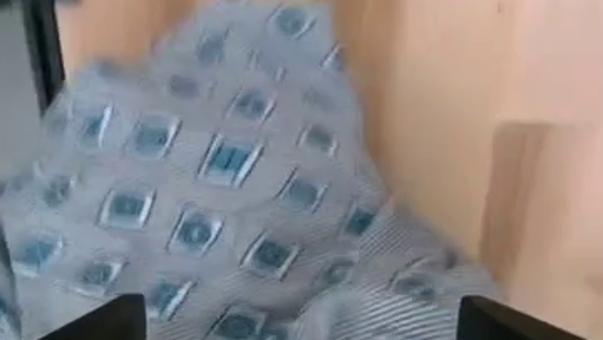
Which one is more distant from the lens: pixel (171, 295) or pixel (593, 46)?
Pixel (593, 46)
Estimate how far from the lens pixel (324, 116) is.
Approx. 22.5 cm
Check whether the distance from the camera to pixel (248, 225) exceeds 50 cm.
No
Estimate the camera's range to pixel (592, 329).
Approx. 29.7 cm
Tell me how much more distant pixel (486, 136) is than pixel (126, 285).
Approx. 9.8 cm
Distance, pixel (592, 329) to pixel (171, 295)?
Approx. 23.7 cm
